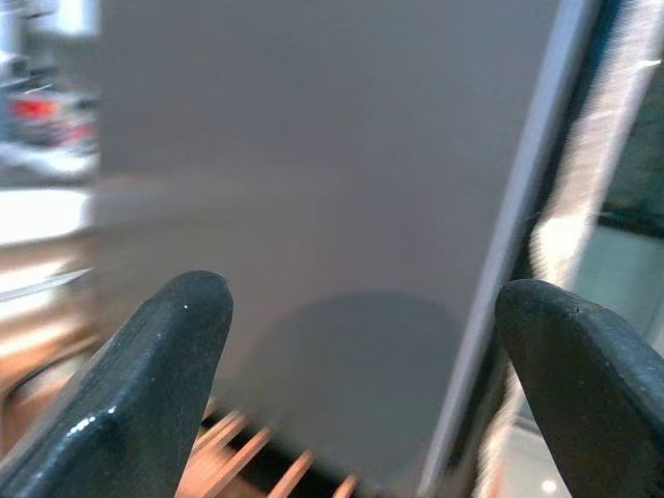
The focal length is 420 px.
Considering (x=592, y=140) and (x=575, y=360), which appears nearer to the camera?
(x=575, y=360)

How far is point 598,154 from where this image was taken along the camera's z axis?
24.4 cm

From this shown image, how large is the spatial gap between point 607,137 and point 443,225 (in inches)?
4.19

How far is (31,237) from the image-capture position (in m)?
0.434

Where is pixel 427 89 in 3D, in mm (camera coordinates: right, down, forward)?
(60, -103, 266)

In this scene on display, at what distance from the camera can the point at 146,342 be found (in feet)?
0.212

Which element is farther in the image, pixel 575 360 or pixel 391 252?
pixel 391 252

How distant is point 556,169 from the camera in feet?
0.819

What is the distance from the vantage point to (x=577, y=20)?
0.227 meters

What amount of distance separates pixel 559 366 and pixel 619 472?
0.019 metres

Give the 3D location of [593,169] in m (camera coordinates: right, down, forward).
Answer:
(0.154, -0.049, 0.247)

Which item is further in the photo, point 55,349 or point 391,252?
point 55,349

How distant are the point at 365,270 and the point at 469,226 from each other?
81 millimetres

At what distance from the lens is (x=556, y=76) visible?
23.6 cm

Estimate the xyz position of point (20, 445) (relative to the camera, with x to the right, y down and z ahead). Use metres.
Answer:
(-0.040, 0.024, 0.053)

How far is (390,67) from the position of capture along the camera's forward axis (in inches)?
10.71

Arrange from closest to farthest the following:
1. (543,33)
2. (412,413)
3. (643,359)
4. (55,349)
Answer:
(643,359) → (543,33) → (412,413) → (55,349)

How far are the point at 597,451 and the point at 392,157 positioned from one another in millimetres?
239

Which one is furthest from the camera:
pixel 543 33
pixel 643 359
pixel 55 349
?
pixel 55 349

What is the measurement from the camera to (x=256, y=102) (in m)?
0.320

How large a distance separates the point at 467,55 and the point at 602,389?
23.6 cm

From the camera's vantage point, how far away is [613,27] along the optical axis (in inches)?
8.82

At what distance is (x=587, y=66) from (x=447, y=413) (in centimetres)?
24.3
